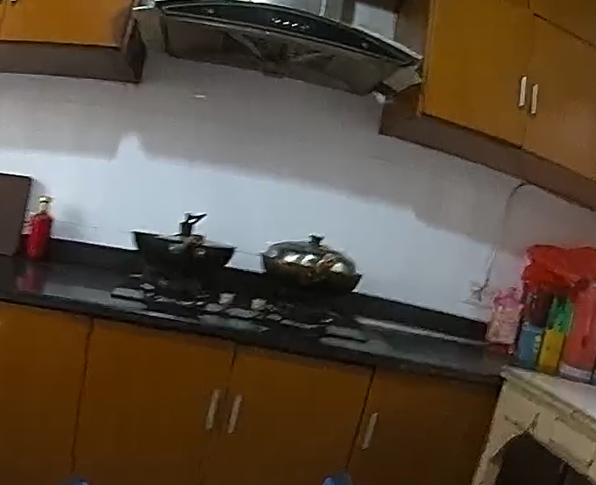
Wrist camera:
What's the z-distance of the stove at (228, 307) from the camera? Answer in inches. Looking through the camera, the stove at (228, 307) is about 59.2 in away.
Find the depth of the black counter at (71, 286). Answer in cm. The black counter at (71, 286) sits 141.6 cm from the camera.
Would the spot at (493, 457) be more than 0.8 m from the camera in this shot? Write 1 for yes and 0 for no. 1
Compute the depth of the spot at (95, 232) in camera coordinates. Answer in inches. The estimated depth of the spot at (95, 232) from the camera is 71.8 in.
